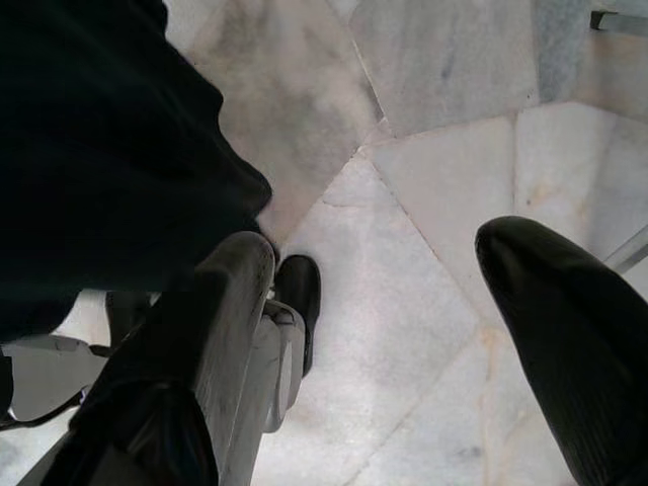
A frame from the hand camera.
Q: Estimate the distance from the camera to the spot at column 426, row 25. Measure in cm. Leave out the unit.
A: 62.7
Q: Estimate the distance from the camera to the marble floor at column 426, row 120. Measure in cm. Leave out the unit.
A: 63.0
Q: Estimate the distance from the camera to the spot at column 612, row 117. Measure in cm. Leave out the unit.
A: 62.3
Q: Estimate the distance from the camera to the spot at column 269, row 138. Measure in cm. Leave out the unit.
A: 64.1
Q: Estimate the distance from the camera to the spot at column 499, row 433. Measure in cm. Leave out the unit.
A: 64.9
